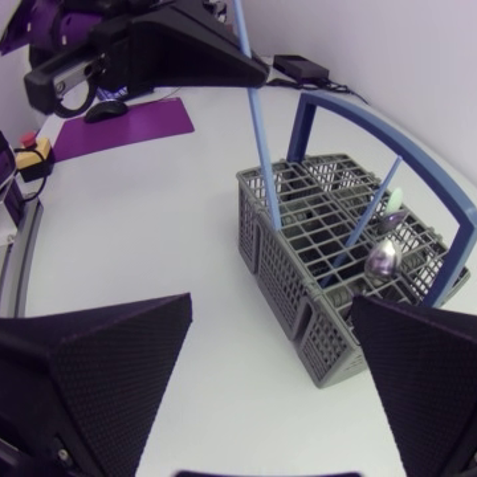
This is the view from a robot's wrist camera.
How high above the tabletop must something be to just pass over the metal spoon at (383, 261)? Around 5.7 inches.
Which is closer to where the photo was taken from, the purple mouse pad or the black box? The purple mouse pad.
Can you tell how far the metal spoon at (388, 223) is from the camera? Around 10.1 inches.
